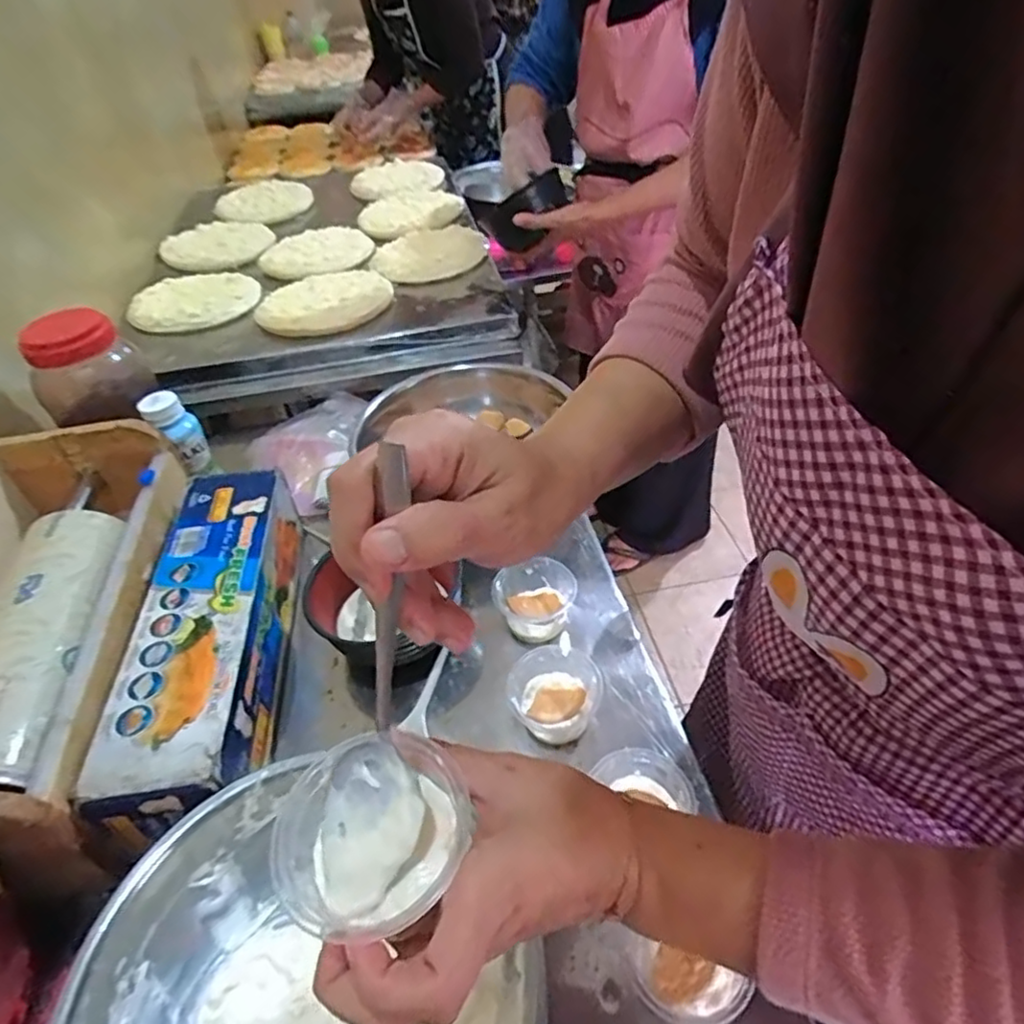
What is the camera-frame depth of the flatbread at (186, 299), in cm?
107.9
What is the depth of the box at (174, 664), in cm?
56.7
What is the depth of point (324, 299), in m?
1.02
